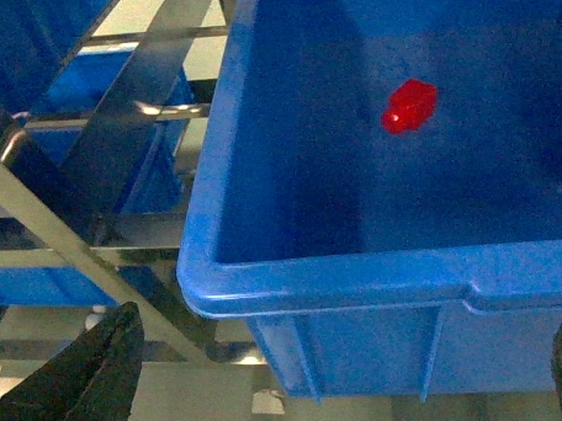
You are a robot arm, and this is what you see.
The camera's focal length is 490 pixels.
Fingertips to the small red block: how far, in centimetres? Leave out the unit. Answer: 42.3
